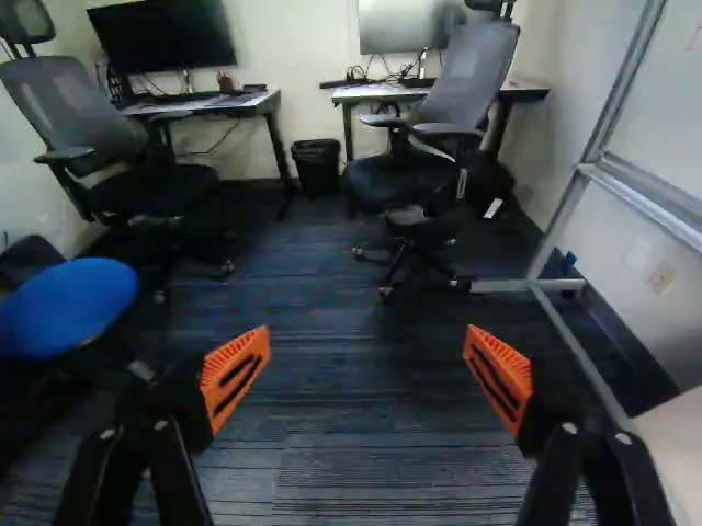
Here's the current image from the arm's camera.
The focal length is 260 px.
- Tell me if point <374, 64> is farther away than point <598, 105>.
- Yes.
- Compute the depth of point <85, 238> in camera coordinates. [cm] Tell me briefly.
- About 167cm.
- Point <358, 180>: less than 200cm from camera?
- Yes.
